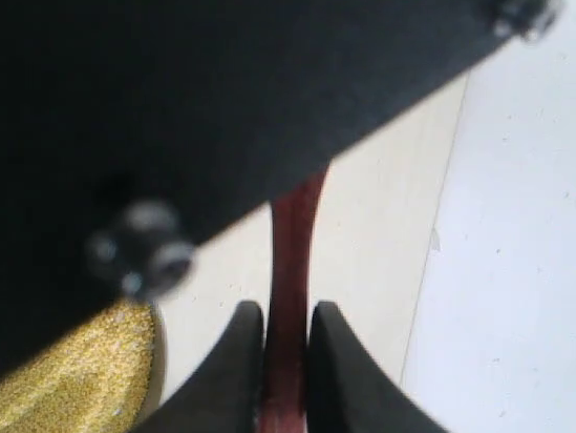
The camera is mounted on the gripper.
Which is further off, pixel (x=473, y=206) or the handle seen at (x=290, y=266)? Answer in a sentence. Depth comparison of pixel (x=473, y=206) and the handle seen at (x=290, y=266): the farther is pixel (x=473, y=206).
Which is further off, pixel (x=537, y=290) or pixel (x=154, y=331)? Answer in a sentence. Depth comparison of pixel (x=537, y=290) and pixel (x=154, y=331): the farther is pixel (x=537, y=290).
Which is further off, pixel (x=257, y=386) or pixel (x=45, y=383)? Answer in a sentence. Depth comparison of pixel (x=257, y=386) and pixel (x=45, y=383): the farther is pixel (x=45, y=383).
